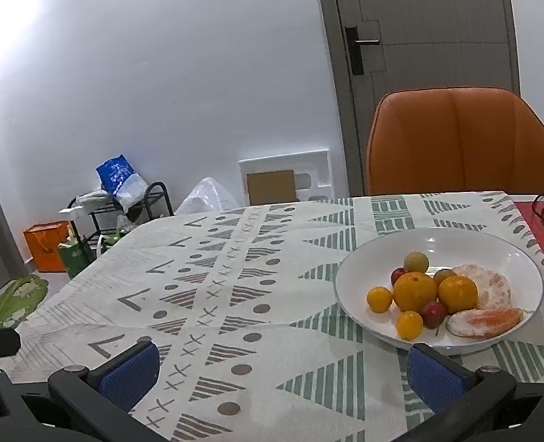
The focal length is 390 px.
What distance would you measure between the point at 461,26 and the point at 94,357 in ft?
5.962

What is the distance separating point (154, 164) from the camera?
6.888 ft

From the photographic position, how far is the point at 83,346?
395 millimetres

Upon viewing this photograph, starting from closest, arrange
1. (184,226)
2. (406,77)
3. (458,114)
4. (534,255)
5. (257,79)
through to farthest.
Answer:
1. (534,255)
2. (184,226)
3. (458,114)
4. (406,77)
5. (257,79)

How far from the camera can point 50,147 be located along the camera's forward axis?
2.231 meters

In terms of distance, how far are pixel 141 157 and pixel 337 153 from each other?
108.9 centimetres

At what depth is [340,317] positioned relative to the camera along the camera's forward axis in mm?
365

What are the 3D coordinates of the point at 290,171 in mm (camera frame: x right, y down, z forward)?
(88, -242, 1878)

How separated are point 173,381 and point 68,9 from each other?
234.8 centimetres

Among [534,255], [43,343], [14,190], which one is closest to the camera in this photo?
[534,255]

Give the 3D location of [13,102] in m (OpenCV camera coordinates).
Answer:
(-1.783, -0.857, 2.161)

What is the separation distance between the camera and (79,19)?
6.025 feet

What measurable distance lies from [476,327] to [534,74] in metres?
1.547

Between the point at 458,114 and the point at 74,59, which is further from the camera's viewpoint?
the point at 74,59

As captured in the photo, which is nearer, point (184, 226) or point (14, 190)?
point (184, 226)

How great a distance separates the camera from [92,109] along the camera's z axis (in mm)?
2056

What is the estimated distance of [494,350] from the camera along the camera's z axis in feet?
0.914

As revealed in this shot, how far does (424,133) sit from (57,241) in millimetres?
2332

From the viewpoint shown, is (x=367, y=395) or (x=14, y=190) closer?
(x=367, y=395)

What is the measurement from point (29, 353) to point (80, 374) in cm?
41.8

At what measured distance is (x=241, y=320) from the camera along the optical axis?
40.0 centimetres

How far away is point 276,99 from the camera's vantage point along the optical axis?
1.806m

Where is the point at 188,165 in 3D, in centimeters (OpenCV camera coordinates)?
(-44.9, -30.1, 204.8)
